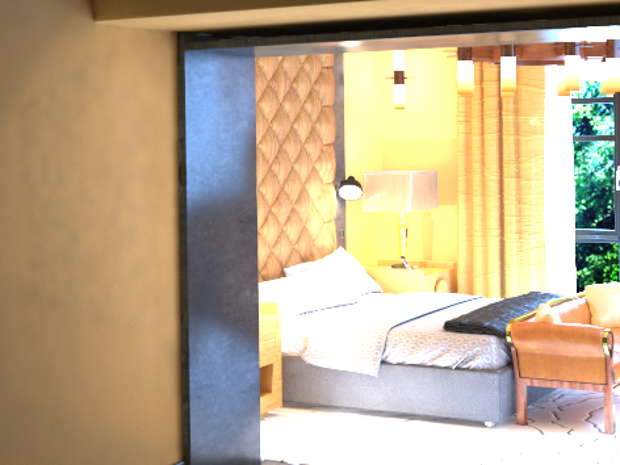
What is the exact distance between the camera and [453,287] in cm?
939

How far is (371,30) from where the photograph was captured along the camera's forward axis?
16.2ft

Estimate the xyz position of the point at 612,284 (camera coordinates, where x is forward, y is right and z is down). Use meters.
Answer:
(7.78, 2.05, 0.36)

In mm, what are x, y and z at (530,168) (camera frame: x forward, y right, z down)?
(8904, 1702, -490)

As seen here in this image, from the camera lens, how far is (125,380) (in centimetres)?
525

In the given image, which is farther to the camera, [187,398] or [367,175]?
[367,175]

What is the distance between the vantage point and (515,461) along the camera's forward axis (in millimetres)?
6044

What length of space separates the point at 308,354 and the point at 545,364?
1463 millimetres

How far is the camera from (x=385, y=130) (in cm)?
972

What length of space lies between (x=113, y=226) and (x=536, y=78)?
4628 millimetres

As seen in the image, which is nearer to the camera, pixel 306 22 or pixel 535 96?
pixel 306 22

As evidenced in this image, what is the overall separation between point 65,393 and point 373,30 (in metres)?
1.97

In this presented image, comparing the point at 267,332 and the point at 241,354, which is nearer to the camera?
the point at 241,354

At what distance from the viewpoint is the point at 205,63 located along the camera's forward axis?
5592 millimetres

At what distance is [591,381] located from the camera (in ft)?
21.5

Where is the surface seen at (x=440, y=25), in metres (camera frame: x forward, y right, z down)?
(5.23, 0.59, -0.94)

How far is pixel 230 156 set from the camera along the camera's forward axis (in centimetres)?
579

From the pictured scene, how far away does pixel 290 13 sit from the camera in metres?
4.72

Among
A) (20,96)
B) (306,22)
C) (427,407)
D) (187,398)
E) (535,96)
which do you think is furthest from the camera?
(535,96)

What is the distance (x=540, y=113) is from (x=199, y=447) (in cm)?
435

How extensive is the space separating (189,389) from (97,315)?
71 centimetres

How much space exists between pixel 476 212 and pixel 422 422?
2573 millimetres

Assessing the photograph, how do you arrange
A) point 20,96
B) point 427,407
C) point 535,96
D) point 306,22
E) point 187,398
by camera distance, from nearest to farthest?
point 20,96
point 306,22
point 187,398
point 427,407
point 535,96
